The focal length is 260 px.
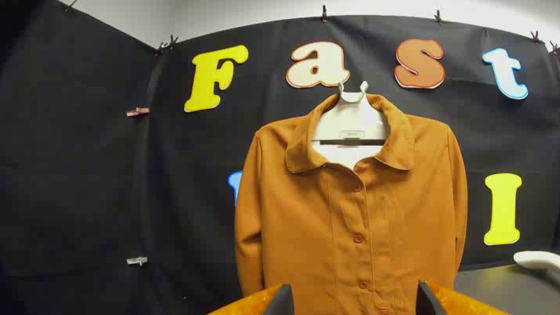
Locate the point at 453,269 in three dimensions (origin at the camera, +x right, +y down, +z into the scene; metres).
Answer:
(0.275, 0.213, 0.314)

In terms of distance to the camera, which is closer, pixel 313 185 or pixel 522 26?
pixel 313 185

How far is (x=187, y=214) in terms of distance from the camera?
90.7cm

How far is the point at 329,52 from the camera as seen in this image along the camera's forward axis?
88.9 cm

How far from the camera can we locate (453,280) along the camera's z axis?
0.309m

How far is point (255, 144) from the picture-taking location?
0.477m

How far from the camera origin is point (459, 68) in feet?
2.526

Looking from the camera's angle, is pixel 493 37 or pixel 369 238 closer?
pixel 369 238

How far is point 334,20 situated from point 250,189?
88.6 cm

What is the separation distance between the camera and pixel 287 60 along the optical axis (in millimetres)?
917

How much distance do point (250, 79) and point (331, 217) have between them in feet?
2.361

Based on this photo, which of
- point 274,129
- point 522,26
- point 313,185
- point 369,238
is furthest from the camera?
point 522,26

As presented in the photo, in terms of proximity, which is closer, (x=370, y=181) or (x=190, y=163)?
(x=370, y=181)

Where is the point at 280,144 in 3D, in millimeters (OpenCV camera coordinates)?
(1, -26, 462)

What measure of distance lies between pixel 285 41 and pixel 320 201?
2.637 feet

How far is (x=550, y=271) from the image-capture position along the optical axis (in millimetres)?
256

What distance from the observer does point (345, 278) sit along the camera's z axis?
373 millimetres

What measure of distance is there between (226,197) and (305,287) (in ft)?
1.818

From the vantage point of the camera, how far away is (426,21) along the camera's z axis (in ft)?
2.732

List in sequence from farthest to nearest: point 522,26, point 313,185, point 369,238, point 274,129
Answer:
1. point 522,26
2. point 274,129
3. point 313,185
4. point 369,238

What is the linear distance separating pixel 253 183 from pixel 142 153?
0.767 metres

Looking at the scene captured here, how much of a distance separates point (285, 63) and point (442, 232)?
834mm

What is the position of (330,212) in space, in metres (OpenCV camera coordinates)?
(0.081, 0.104, 0.410)
